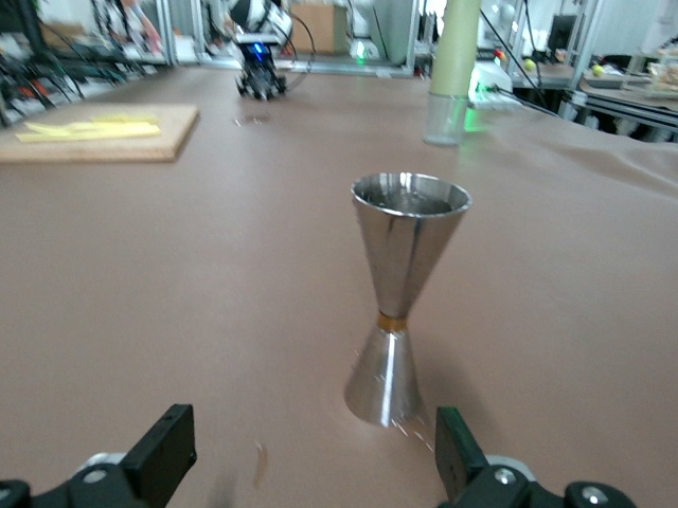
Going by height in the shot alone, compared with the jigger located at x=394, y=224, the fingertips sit lower.
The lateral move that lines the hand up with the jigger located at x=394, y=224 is 2.9cm right.
